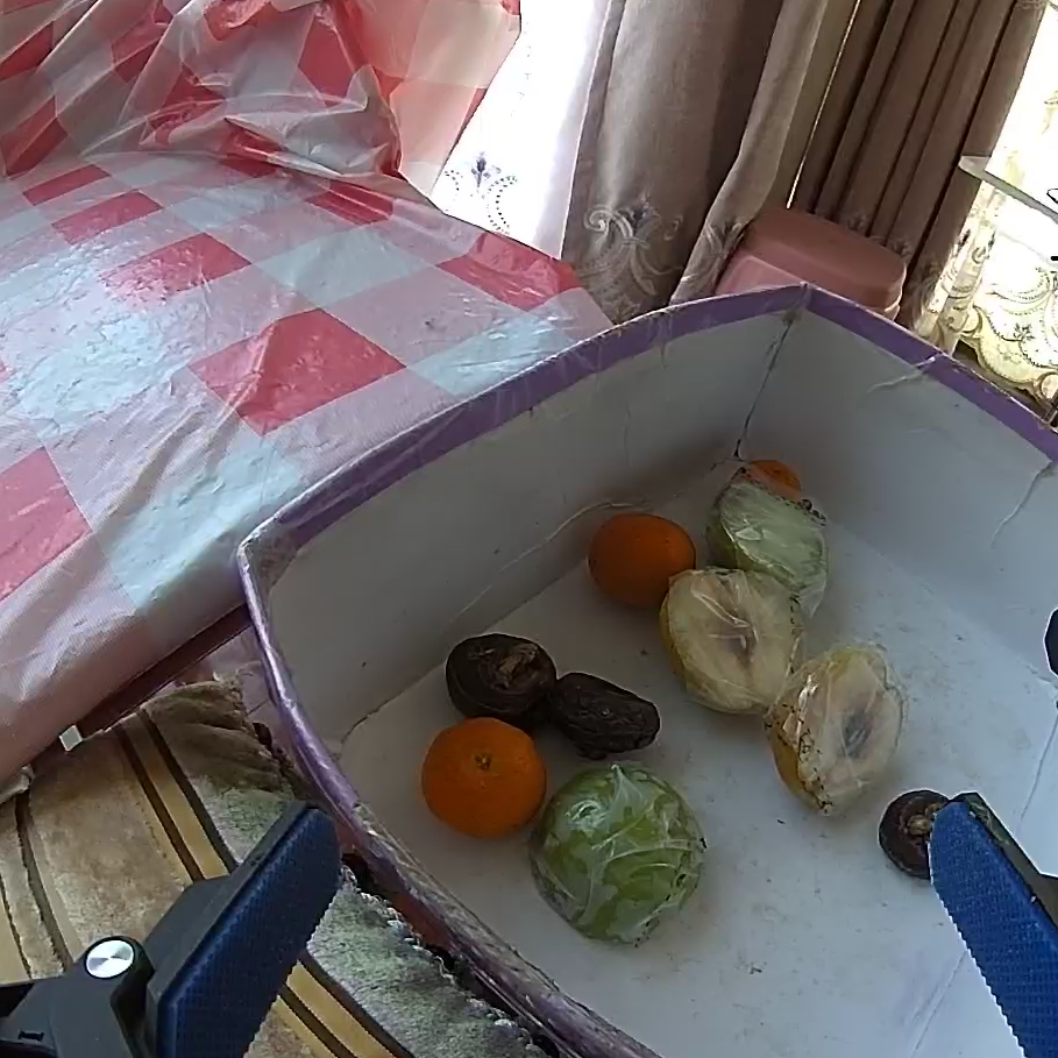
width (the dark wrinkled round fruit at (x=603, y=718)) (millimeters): 27
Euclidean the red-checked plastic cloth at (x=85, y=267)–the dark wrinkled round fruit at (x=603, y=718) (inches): 12.1
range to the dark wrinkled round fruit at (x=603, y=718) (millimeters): 243
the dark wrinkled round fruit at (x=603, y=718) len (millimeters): 40
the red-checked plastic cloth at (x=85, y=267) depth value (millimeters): 227
